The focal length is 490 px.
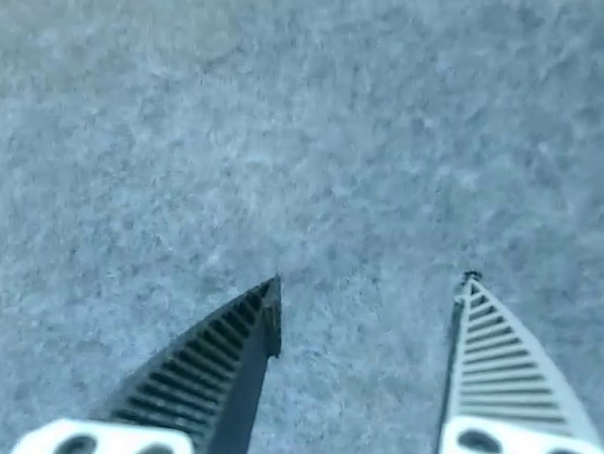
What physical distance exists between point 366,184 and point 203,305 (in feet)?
0.247

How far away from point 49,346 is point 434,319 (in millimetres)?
146

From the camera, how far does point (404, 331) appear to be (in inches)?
6.47

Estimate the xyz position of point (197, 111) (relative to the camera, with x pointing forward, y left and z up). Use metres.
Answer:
(0.203, 0.044, 0.048)

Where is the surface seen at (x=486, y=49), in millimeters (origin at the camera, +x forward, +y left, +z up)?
(182, -69, 66)

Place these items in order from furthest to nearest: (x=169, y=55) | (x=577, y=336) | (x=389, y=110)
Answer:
(x=169, y=55) > (x=389, y=110) > (x=577, y=336)

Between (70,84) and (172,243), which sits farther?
(70,84)

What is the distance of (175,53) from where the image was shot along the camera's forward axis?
0.213 m

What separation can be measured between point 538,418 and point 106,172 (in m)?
0.182

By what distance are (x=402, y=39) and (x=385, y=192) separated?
0.063 m

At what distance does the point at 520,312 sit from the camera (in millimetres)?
159

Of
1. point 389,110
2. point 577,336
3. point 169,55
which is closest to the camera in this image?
point 577,336

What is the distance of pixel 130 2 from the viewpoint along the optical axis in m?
0.226

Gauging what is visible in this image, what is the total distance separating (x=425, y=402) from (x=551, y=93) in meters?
0.114

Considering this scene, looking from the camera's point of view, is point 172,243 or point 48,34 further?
point 48,34

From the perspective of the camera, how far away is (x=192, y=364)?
97 mm

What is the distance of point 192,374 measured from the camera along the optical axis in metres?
0.093

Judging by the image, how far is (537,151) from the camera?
169 mm

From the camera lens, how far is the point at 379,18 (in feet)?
0.640

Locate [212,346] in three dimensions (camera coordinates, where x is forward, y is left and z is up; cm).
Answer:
(10.2, 1.9, -2.5)

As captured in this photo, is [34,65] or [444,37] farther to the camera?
[34,65]

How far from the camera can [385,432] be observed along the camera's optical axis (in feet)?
0.520

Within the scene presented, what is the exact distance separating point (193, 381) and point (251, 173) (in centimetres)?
11.0
